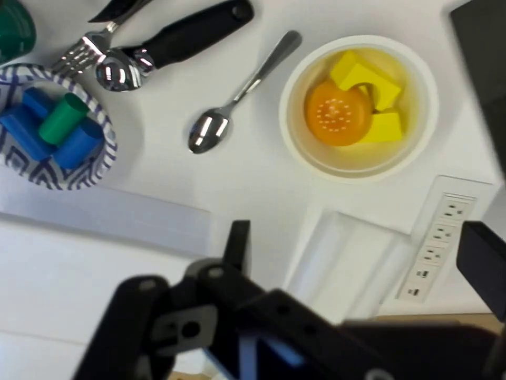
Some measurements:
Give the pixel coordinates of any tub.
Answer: (x=40, y=274)
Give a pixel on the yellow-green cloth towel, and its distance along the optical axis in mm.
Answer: I can't answer that: there isn't a yellow-green cloth towel in the photo.
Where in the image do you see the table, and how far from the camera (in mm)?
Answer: (x=151, y=159), 488 mm
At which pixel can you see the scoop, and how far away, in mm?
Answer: (x=199, y=31), 382 mm
